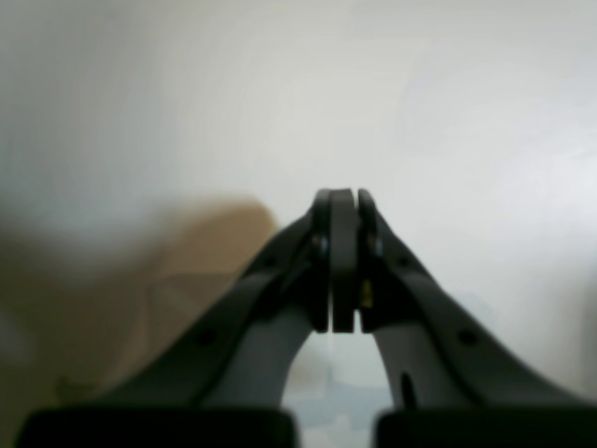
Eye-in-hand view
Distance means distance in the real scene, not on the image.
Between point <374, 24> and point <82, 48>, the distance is 15.4 cm.
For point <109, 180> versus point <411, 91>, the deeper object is point <109, 180>.
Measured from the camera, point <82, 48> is 19.4 cm away.
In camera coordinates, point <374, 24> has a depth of 16.2 cm.
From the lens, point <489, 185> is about 15.5 cm away.
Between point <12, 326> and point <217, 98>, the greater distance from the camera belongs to point <12, 326>.
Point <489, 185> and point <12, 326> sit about 28.8 cm from each other.
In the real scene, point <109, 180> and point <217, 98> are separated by 7.4 cm, point to point.
